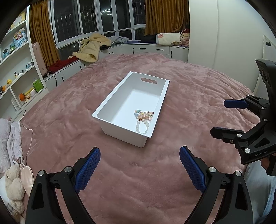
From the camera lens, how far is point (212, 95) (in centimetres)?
49.8

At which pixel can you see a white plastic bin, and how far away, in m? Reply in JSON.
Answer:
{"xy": [107, 107], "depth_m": 0.347}

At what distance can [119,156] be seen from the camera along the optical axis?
0.319m

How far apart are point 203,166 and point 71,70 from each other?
1.762 meters

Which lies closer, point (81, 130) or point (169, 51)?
point (81, 130)

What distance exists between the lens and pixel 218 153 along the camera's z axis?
284mm

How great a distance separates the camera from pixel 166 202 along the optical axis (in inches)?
8.81

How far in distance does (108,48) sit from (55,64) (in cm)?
104.0

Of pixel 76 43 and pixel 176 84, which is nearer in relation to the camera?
pixel 176 84

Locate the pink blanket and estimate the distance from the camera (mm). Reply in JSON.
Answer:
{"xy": [138, 181], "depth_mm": 273}

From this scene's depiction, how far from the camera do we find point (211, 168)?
6.8cm

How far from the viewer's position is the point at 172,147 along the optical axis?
33.4cm

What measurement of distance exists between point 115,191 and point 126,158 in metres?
0.114

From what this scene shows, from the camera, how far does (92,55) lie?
55.22 inches

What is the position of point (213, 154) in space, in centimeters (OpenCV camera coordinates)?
(26.1, 12.5, 29.2)

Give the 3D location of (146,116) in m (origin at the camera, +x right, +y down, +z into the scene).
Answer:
(0.028, -0.011, 0.424)

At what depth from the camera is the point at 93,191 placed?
240 mm

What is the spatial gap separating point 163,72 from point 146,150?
562 millimetres
